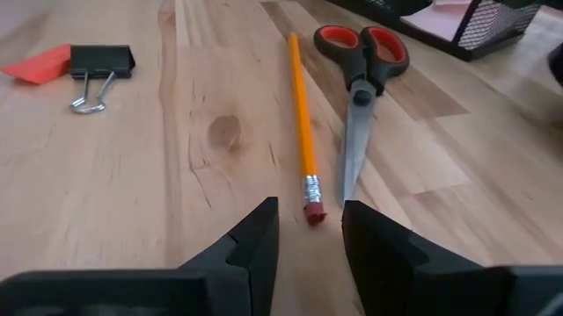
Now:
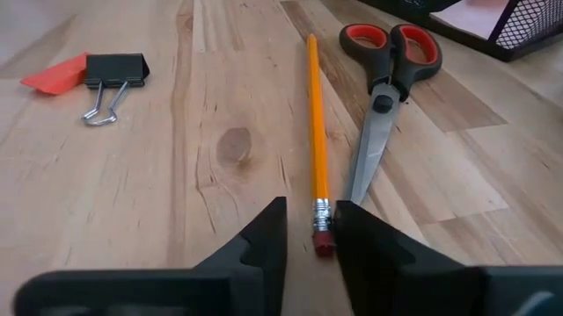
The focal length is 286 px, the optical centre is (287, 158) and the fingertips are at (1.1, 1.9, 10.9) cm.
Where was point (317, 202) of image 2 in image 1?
[307, 178]
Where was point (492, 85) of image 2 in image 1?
[456, 81]
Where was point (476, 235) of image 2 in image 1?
[444, 205]
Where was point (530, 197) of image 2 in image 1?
[489, 174]
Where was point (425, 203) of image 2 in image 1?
[401, 179]
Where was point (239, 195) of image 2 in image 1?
[232, 175]
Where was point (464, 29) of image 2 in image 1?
[430, 32]
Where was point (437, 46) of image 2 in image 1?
[404, 47]
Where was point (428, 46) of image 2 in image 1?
[396, 47]
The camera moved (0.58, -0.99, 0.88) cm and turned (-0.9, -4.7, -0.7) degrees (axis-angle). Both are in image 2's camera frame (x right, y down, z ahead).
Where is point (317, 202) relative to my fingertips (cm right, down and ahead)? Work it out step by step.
In image 1: (307, 178)
Lens distortion: small
Corrected for the turn = (307, 178) rotated by (0.9, 4.7, 0.7) degrees = (331, 174)
Disparity in y = 174 - 202 = -28 px
Pixels from centre = 174 - 158 = 16 px
Depth = (focal length * move down - pixels from centre * move ahead) / disparity = (286 * (-0.99) - 16 * 0.88) / (-28) = (-283.14 - 14.08) / (-28) = -297.22 / (-28) = 10.6 cm
Right of the camera = (x - centre x) * depth / focal length = (317 - 287) * 10.6 / 286 = 1.1 cm
Down from the camera = (y - centre y) * depth / focal length = (202 - 158) * 10.6 / 286 = 1.6 cm
Offset = (right, down, depth) - fingertips = (1.1, 1.6, 10.6) - (1.1, 1.9, 10.9) = (0.0, -0.3, -0.3) cm
Between the fingers? yes
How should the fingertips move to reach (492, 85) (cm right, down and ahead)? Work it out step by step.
In image 1: (456, 81)
Lens distortion: small
Corrected for the turn = (456, 81) rotated by (0.9, 4.7, 0.7) degrees = (491, 74)
Disparity in y = 74 - 85 = -11 px
Pixels from centre = 74 - 158 = -84 px
Depth = (focal length * move down - pixels from centre * move ahead) / disparity = (286 * (-0.99) - (-84) * 0.88) / (-11) = (-283.14 - (-73.92)) / (-11) = -209.22 / (-11) = 19.0 cm
Right of the camera: about 13.8 cm
Down from the camera: about -4.9 cm
Offset = (right, down, depth) - fingertips = (13.8, -4.9, 19.0) - (1.1, 1.9, 10.9) = (12.7, -6.8, 8.1) cm
Between the fingers? no
